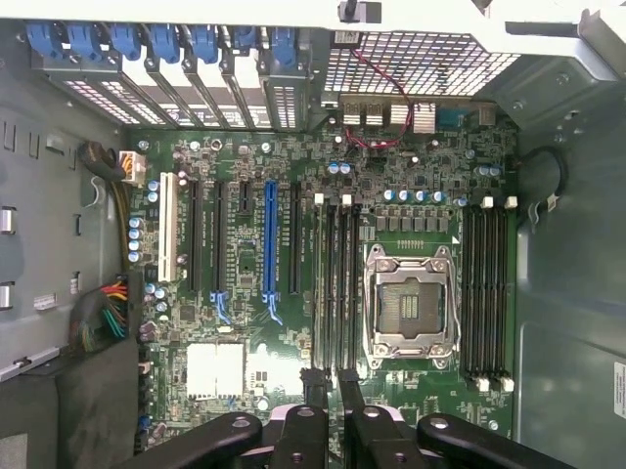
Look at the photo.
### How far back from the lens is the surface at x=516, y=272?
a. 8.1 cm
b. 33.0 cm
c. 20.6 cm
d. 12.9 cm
b

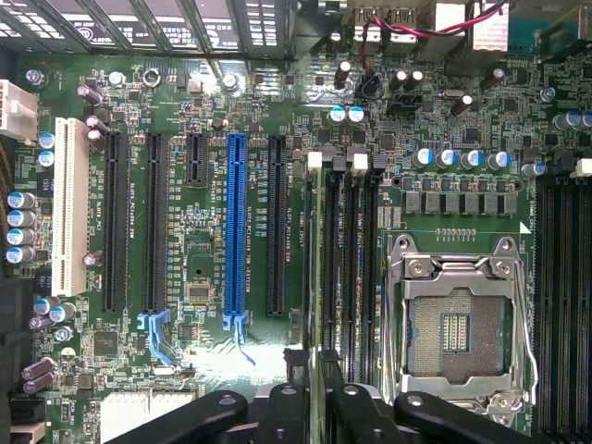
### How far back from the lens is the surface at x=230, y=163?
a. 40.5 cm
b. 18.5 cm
b

